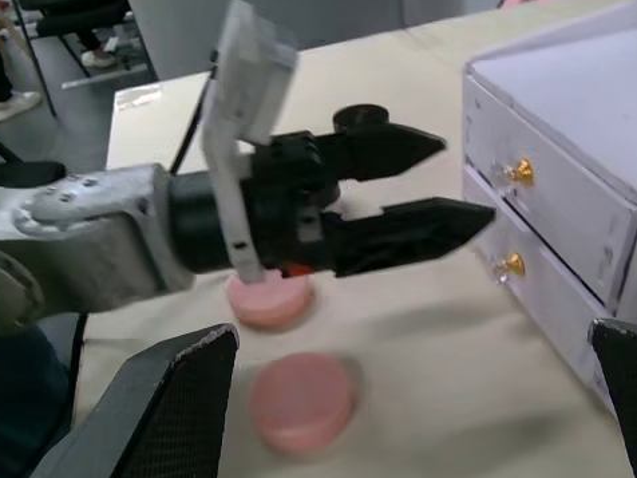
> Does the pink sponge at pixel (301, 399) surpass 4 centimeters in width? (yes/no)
Yes
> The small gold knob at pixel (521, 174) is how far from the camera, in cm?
Approximately 26.1 centimeters
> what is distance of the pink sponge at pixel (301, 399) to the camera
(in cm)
Approximately 27.3 centimeters
